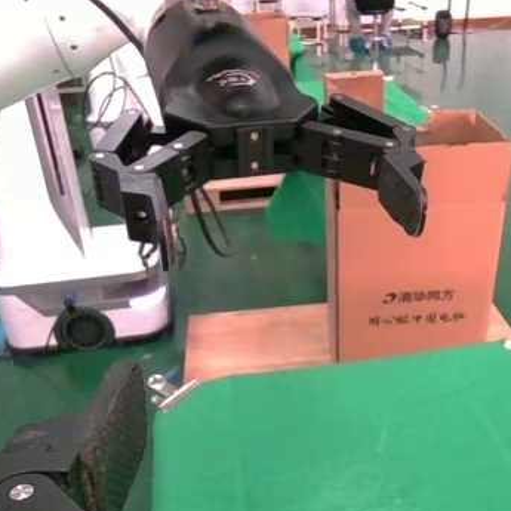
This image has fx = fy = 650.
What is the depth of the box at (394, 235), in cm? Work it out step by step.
Actual span ≈ 41.3 cm
Endpoints: (328, 235), (501, 235)
Span in the image = 501 - 328 = 173 px
Depth = focal length × actual span / span in the image = 650 × 41.3 / 173 = 155.2 cm
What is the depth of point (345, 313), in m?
1.642
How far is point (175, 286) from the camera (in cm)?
261.9
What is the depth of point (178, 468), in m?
0.807
